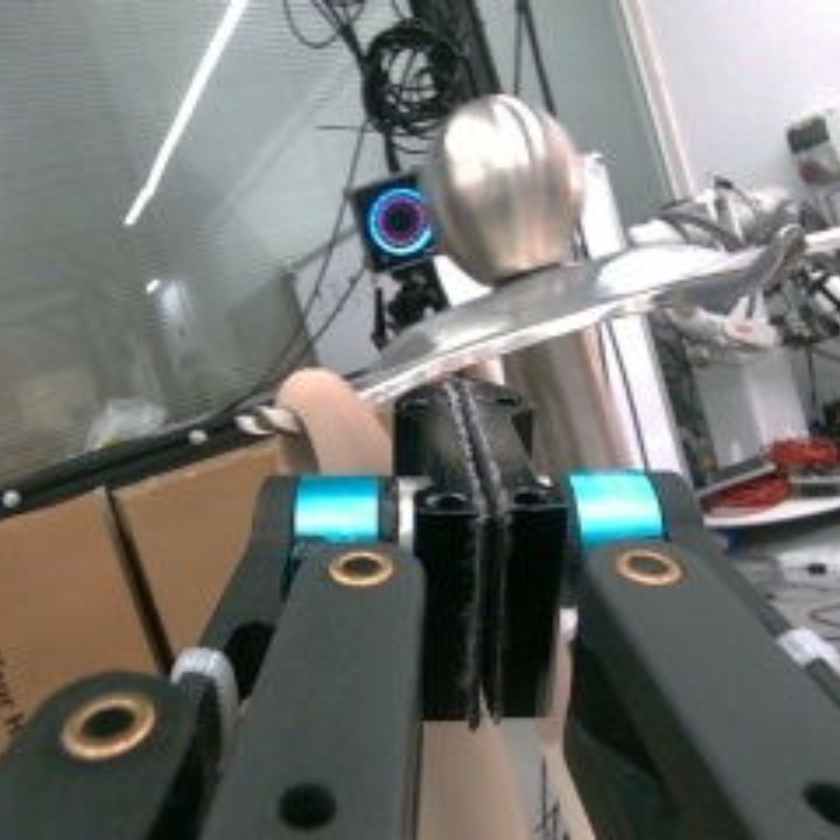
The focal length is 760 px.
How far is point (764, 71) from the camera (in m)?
2.988
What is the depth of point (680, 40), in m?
3.225
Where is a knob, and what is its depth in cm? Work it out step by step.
Location: (502, 166)
Endpoints: (479, 101), (530, 272)
Size in pixels = sqrt((530 - 479)^2 + (272 - 101)^2) = 178 px
True size: about 3.5 cm
Depth = focal length * true size / size in pixels = 760 * 3.5 / 178 = 14.9 cm
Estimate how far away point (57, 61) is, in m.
2.508
